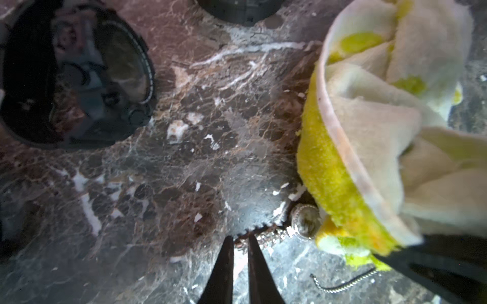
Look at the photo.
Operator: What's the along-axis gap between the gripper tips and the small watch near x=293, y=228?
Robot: I'd say 2.9 centimetres.
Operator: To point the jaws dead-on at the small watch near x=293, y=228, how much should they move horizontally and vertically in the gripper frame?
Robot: You'd move 4.2 centimetres right and 2.5 centimetres down.
